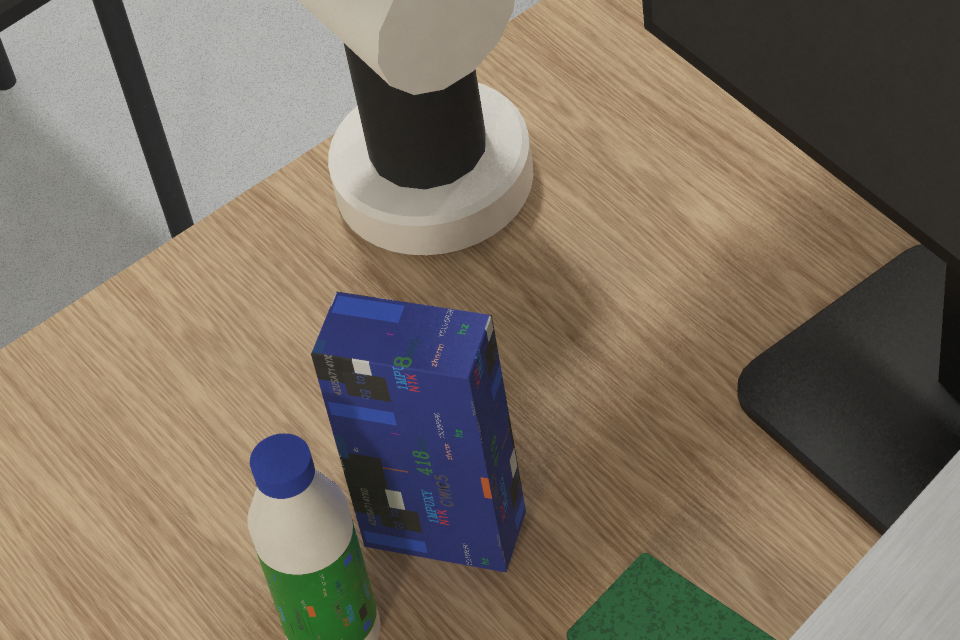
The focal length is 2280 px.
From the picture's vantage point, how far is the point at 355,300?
114.5cm

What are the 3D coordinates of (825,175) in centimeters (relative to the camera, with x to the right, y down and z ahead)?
(21.1, -8.8, 139.5)

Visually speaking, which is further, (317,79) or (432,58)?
(317,79)

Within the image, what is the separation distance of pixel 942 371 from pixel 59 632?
50.8cm

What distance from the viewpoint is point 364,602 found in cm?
119.1

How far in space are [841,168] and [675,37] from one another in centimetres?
13.5

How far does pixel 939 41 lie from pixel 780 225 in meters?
0.32

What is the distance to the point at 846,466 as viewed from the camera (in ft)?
4.09

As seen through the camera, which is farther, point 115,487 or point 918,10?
point 115,487

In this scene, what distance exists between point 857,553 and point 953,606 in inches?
25.76

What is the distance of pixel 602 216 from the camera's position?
1.40m

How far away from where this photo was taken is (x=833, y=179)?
54.81 inches

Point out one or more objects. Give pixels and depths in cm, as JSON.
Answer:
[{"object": "box", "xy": [422, 429], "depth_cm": 115.2}]

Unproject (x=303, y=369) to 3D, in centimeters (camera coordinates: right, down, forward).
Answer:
(-10.4, 2.9, 134.6)

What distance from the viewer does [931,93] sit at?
1.10 metres

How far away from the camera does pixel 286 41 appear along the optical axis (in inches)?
107.16

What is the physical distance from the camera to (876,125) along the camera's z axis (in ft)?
3.80

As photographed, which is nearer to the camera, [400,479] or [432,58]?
[400,479]
